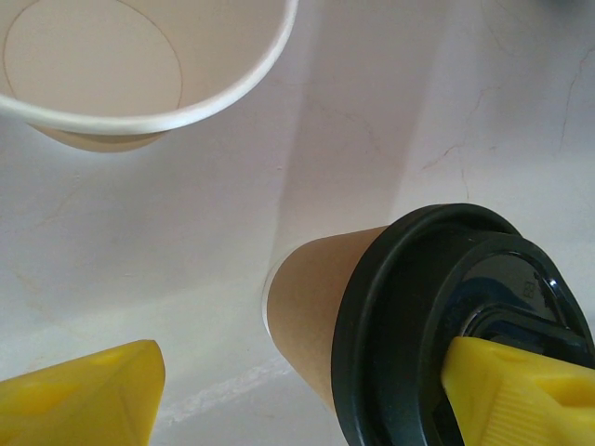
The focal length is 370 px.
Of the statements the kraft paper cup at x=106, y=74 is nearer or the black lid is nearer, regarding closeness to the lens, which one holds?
the black lid is nearer

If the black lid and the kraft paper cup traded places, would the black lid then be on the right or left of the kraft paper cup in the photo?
left

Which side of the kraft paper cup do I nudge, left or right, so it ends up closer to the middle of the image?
left

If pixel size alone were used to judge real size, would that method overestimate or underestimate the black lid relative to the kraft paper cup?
overestimate

